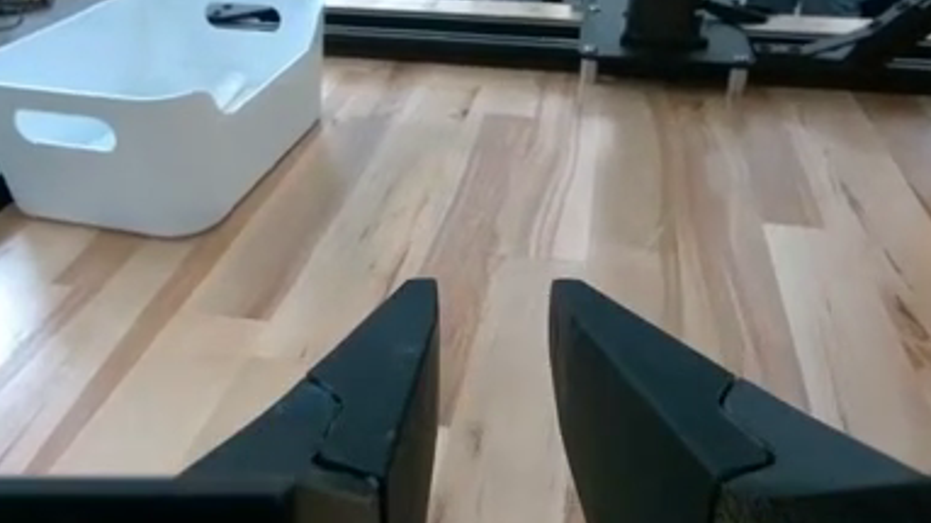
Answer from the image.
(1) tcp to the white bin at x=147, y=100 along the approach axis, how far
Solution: 10.2 in
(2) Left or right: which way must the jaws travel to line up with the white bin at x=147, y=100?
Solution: Left
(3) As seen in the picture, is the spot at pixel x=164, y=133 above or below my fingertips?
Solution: Above
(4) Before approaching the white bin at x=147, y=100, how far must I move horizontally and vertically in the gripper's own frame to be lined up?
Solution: 5.6 in left and 1.4 in down
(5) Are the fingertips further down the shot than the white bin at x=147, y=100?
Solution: Yes
